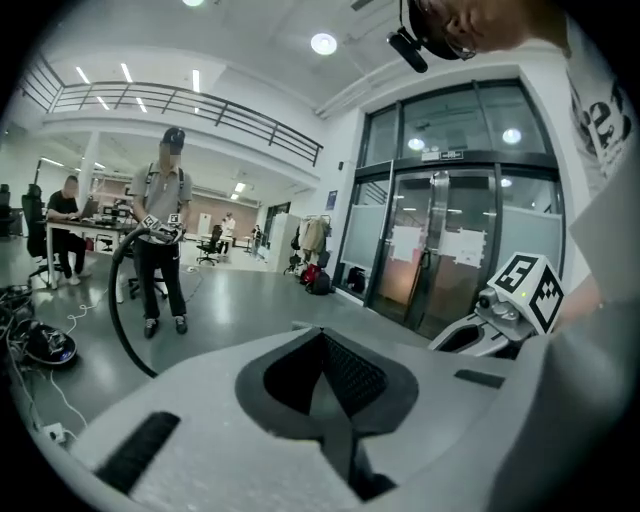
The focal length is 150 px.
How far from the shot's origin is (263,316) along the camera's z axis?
168.1 centimetres

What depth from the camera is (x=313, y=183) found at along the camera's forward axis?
151.95 inches

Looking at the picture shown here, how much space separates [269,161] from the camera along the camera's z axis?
305.0 cm

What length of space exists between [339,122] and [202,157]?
3.740 m

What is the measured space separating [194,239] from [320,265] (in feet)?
24.106

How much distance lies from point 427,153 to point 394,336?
2849 millimetres

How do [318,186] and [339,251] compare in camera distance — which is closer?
[339,251]

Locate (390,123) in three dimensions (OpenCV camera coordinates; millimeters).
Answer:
(1644, -3047, 2632)

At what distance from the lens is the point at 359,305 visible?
2714 millimetres

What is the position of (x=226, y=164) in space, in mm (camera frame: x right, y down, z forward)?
(-2402, -2338, 3185)

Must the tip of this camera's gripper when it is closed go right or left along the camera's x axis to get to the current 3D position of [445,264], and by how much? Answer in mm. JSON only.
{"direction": "right", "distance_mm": 1734}

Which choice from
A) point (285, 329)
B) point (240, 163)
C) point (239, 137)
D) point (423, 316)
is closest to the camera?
point (285, 329)

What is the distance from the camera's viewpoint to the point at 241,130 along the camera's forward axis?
104.64 inches

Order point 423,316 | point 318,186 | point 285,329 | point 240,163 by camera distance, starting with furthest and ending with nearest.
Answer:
1. point 318,186
2. point 240,163
3. point 423,316
4. point 285,329

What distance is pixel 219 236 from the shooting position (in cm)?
400.9

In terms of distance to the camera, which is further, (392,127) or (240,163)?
(240,163)

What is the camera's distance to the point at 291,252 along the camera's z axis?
14.070 feet

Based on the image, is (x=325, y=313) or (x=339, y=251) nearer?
(x=325, y=313)

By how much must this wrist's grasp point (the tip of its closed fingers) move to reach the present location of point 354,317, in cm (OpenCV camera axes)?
(52.7, 91.0, 206.2)

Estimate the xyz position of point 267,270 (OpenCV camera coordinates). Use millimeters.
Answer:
(-1644, 501, 4602)

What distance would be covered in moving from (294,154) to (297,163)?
0.473m

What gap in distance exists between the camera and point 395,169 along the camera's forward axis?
2387 mm

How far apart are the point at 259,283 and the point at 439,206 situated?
332.5cm

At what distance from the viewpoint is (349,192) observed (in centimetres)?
320.0

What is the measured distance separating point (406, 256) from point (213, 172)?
18.545 feet

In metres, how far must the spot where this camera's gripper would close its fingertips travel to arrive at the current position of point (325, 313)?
2.203

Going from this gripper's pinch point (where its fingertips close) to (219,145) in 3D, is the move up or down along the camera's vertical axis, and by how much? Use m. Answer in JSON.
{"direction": "up", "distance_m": 2.302}
